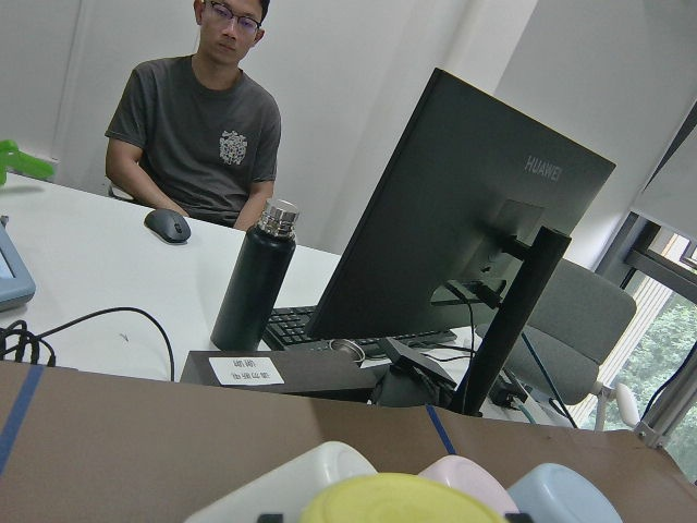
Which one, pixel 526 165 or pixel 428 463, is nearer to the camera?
pixel 428 463

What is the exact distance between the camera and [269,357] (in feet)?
2.053

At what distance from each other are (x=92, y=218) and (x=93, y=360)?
0.421m

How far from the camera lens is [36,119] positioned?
1.999 meters

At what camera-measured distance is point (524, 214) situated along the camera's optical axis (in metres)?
0.688

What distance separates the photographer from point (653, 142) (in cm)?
211.8

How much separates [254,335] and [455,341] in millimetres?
496

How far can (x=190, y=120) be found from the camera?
4.789 ft

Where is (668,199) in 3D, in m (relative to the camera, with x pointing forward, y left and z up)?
(2.111, -1.337, 0.252)

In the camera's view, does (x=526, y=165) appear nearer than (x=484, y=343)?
Yes

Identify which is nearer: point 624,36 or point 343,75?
point 624,36

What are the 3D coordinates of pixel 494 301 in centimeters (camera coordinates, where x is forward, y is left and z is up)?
(73.6, -21.2, -6.1)

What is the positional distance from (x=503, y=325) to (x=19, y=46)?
2.078 m

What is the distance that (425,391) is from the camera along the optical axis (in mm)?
742

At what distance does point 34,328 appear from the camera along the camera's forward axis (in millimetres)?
616

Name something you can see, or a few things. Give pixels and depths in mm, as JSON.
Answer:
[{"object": "mouse", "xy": [166, 226], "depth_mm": 973}, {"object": "seated person", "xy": [203, 132], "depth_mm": 1480}, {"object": "dark monitor", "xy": [457, 219], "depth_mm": 598}, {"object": "black bottle", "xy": [253, 278], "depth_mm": 674}]

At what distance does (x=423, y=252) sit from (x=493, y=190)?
117 millimetres

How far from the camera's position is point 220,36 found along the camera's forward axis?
1.337 m
